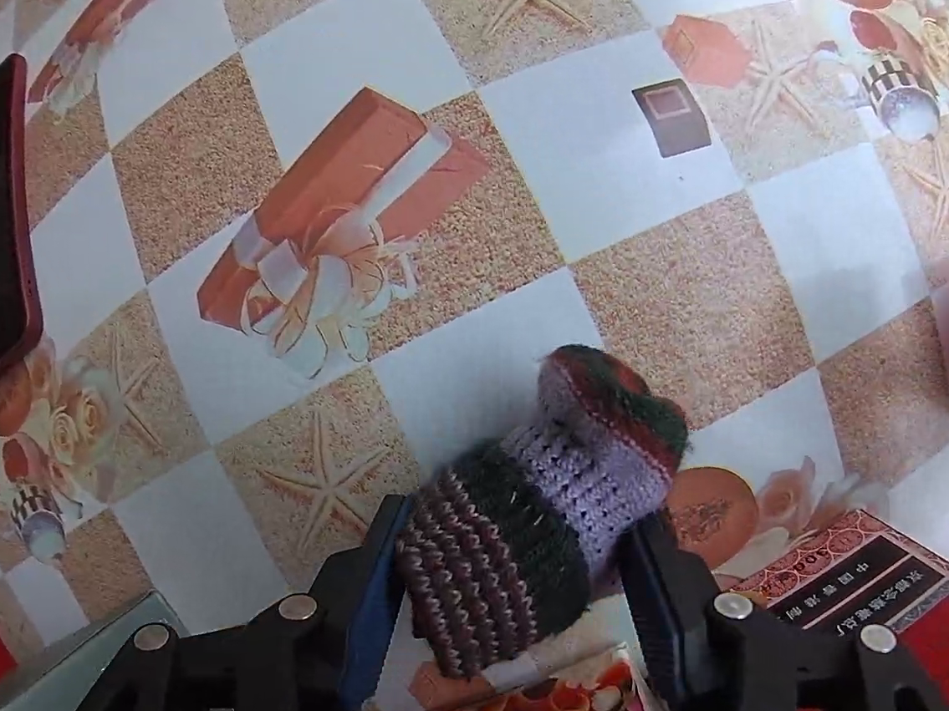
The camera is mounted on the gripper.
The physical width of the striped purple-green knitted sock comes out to 3.7 centimetres.
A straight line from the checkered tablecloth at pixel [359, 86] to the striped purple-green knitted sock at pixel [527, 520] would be 13.9 centimetres long.
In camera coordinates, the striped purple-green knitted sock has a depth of 9.5 centimetres.
